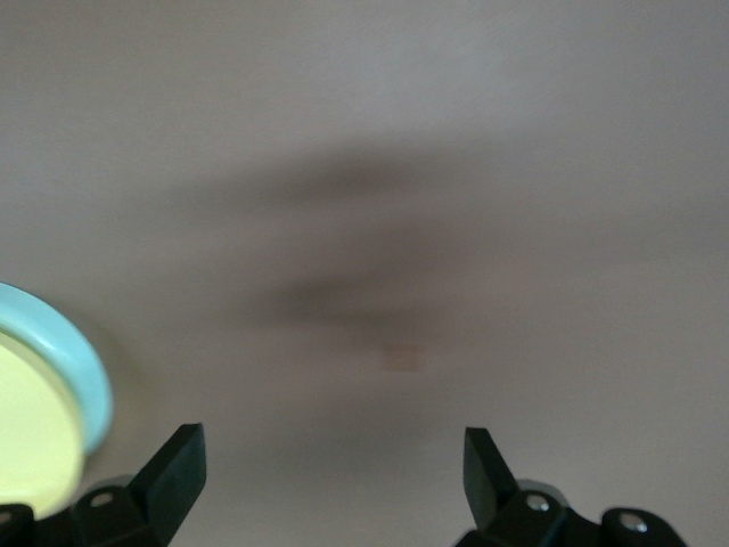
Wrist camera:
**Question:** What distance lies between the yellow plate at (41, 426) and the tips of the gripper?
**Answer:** Around 11.8 inches, I'd say.

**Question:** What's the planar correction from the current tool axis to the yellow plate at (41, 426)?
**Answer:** The gripper should go 9.4 inches to the left and 3.0 inches down.

